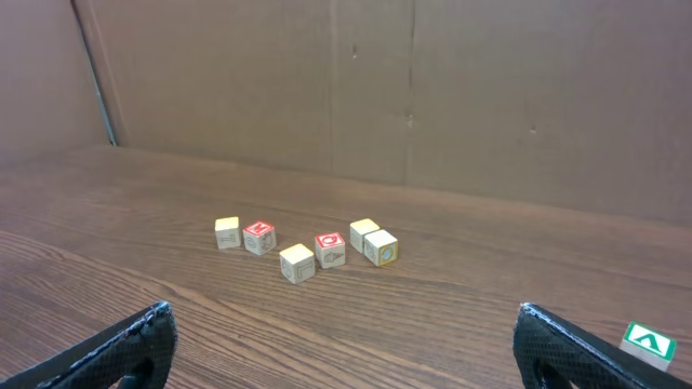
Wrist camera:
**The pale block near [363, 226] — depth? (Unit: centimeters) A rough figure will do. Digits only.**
46

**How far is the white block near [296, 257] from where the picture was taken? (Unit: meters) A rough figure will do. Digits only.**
0.40

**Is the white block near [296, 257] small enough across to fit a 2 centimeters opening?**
No

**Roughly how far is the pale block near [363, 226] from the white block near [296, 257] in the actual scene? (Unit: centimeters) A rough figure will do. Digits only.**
10

